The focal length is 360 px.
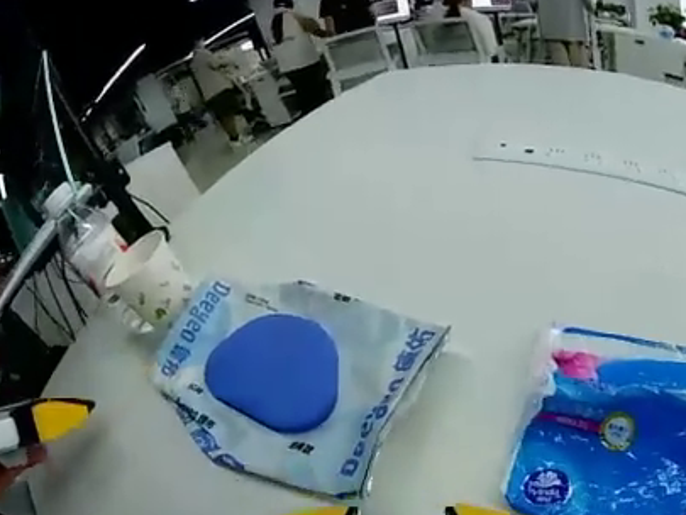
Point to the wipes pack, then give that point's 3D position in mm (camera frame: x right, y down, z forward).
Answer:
(293, 382), at (-30, 72, 201)

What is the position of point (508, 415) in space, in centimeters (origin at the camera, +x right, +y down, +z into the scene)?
(8.1, 7.6, 15.0)

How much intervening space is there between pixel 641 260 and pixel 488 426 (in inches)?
6.66

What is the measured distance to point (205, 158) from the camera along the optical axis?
4.284 meters

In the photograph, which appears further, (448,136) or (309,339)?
(448,136)

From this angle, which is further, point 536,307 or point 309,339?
point 309,339

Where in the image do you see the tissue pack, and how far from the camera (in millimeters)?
(636, 437), 105 millimeters

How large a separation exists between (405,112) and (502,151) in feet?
0.812

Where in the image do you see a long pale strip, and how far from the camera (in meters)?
[605,168], 0.285 meters

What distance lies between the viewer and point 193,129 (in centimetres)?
477.5

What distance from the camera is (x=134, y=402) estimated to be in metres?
0.260

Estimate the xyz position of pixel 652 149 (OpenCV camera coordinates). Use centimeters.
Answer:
(35.0, -15.6, 29.3)

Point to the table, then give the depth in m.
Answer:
[510,97], 0.511 m

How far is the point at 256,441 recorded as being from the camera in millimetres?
182

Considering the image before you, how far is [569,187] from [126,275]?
40.9 centimetres

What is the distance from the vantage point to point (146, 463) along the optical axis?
20.5 cm

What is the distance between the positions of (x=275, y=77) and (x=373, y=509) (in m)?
3.945

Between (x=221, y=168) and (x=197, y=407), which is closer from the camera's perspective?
(x=197, y=407)

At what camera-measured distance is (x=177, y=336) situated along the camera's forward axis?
263 mm

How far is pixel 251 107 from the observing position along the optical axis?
3950mm

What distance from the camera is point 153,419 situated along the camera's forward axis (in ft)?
0.774
